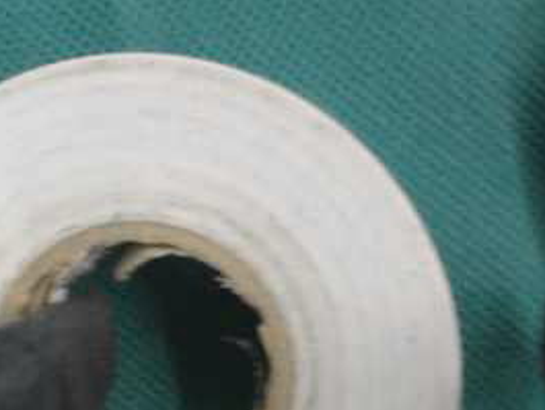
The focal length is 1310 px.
**How far off is pixel [253, 71] from the white tape roll at [342, 316]? I need it in centimetres. Answer in a sentence.**
In the real scene, the white tape roll at [342, 316] and pixel [253, 71] are separated by 4 cm, point to point.

**From the camera, how far is pixel [276, 165]? I need it in centimetres. Use a full sentence.**
The distance between the camera and pixel [276, 165] comes out to 16 cm.

**what depth is the white tape roll at [342, 316] at
I need it in centimetres. Answer in a sentence.**
The range from the camera to the white tape roll at [342, 316] is 15 cm.

**Find the depth of pixel [270, 106]. I need it in centimetres. Tell me briefly.**
From the lens, pixel [270, 106] is about 16 cm away.

